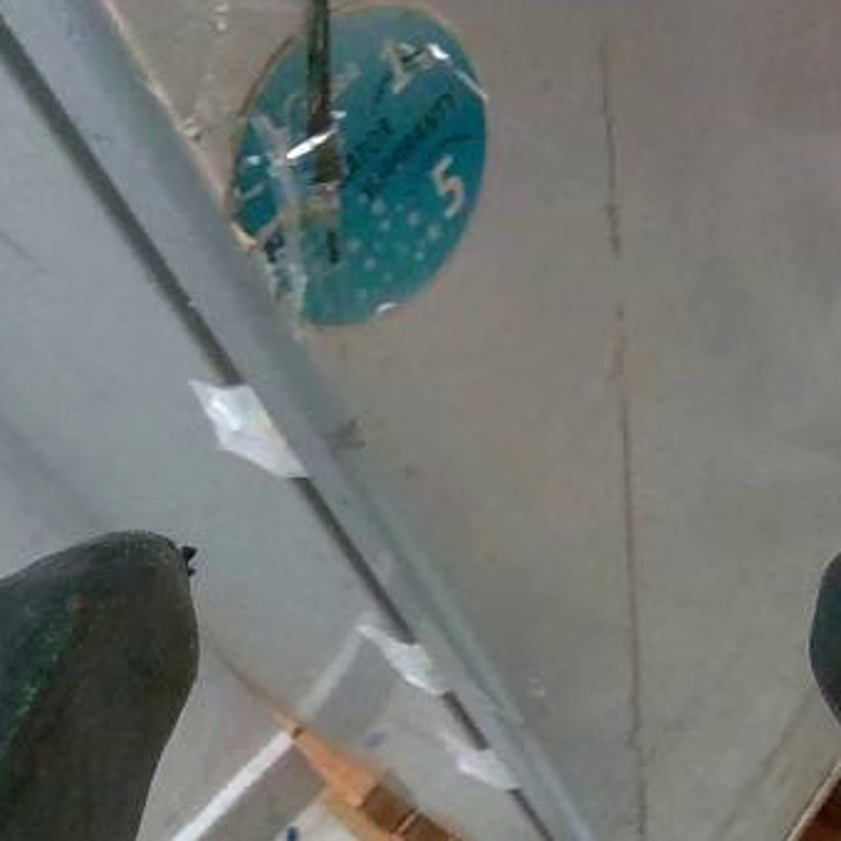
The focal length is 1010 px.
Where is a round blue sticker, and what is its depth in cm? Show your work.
Pixel: (354, 209)
Edge pixels: (295, 42), (432, 277)
Apparent size = sqrt((432 - 295)^2 + (277 - 42)^2) = 272 px
Physical size: about 6.6 cm
Depth = focal length * physical size / apparent size = 1010 * 6.6 / 272 = 24.5 cm
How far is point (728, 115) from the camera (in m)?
0.33
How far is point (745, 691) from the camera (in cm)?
48.8
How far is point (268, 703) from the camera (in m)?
0.88
